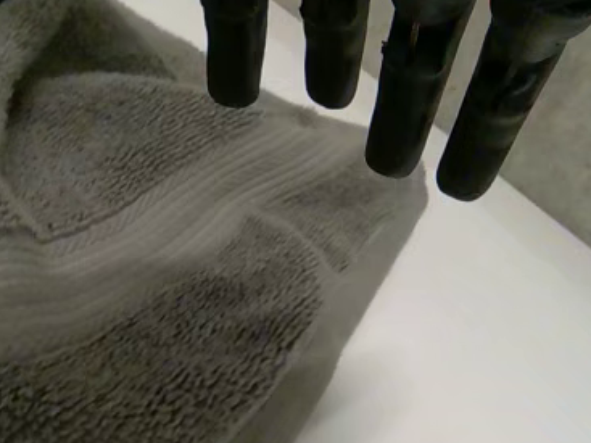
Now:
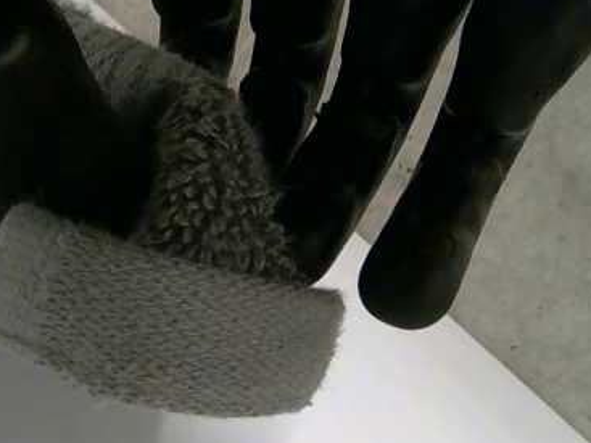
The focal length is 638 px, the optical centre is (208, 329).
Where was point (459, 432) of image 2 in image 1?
out of view
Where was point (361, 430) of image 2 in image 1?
out of view
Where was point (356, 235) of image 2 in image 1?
out of view
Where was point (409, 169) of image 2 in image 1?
out of view
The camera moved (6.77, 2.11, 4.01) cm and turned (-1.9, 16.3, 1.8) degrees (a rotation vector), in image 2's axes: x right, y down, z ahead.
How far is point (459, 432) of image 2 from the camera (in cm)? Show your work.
Same point in image 1: out of view, so can't triangulate
Estimated depth ≈ 39.9 cm
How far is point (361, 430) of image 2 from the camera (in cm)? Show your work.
Same point in image 1: out of view, so can't triangulate
Estimated depth ≈ 31.5 cm
